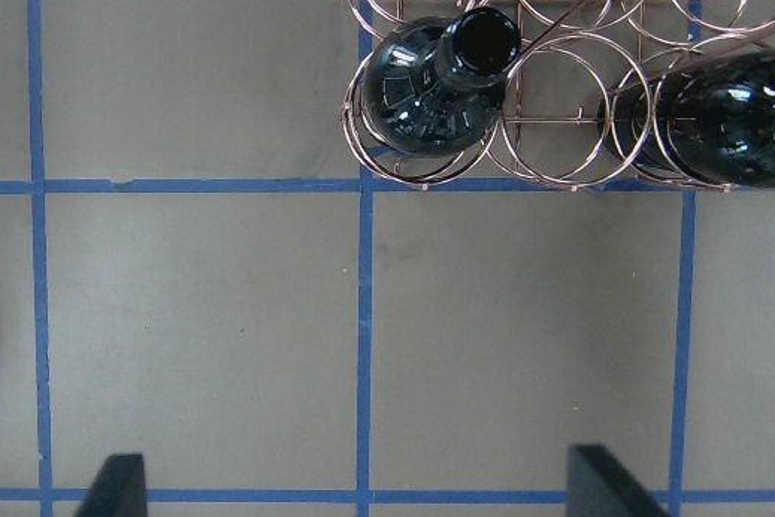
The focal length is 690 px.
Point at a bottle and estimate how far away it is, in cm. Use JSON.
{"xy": [451, 111], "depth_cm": 32.5}
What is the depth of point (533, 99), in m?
0.502
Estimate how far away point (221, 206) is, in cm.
51.2
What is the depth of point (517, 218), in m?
0.509
